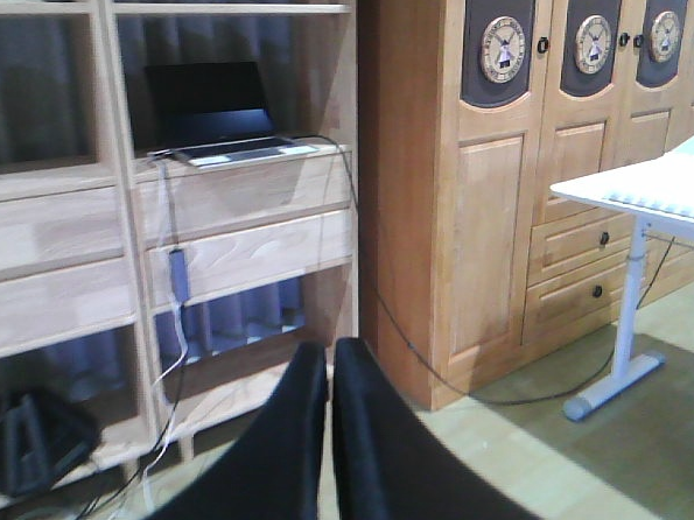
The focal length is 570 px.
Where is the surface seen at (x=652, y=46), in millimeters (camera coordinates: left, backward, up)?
(-954, -1820, 671)

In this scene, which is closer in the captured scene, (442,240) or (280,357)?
(442,240)

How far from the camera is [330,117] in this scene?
1.535 metres

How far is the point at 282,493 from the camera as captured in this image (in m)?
0.067

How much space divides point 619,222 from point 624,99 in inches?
16.63

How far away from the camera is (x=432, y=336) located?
1601 millimetres

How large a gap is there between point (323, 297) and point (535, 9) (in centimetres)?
98.5

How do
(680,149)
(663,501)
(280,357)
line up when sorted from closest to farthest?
1. (663,501)
2. (680,149)
3. (280,357)

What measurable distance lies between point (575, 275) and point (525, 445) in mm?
649

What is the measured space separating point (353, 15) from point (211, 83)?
39.5cm

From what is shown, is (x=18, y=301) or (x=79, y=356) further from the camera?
(x=79, y=356)

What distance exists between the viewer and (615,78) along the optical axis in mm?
1753

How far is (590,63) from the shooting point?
5.439 feet

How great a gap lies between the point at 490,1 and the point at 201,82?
72.9cm

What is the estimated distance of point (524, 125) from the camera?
61.48 inches

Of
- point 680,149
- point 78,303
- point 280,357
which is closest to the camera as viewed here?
point 78,303

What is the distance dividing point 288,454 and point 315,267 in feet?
4.690

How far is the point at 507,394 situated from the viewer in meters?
1.761

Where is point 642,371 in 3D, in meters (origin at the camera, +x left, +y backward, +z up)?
(-0.899, -1.820, -0.338)

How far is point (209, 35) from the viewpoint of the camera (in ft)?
5.018

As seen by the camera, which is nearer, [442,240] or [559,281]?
[442,240]

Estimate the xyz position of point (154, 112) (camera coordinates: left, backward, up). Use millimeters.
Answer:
(461, -1361, 354)

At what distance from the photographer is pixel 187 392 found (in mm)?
1591
